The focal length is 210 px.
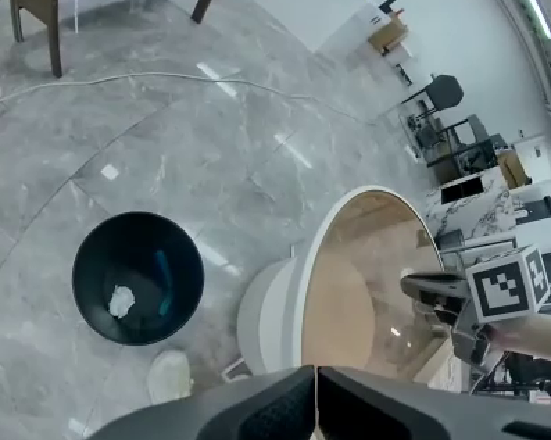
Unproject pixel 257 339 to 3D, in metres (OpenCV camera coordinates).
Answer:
(-0.047, 0.259, 0.414)

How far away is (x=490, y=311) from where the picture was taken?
0.13 m

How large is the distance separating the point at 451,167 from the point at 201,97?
10.420ft

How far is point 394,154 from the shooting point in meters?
1.67

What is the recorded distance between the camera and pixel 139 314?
44.9 cm

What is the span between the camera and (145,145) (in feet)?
2.04

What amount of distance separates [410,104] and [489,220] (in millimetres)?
2346

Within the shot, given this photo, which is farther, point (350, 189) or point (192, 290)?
point (350, 189)

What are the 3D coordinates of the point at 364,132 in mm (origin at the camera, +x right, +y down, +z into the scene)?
(619, -660, 1435)

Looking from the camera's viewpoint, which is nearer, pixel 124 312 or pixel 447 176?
pixel 124 312

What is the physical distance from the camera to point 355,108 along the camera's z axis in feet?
4.91

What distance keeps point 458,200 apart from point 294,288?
2.08 meters

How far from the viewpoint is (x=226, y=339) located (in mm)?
545

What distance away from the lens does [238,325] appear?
510 mm

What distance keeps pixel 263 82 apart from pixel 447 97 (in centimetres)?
254.1

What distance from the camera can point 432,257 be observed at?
0.47 m

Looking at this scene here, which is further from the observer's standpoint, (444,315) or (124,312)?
(124,312)

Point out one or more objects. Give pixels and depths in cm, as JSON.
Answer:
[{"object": "black trash bin", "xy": [138, 278], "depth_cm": 47.9}]
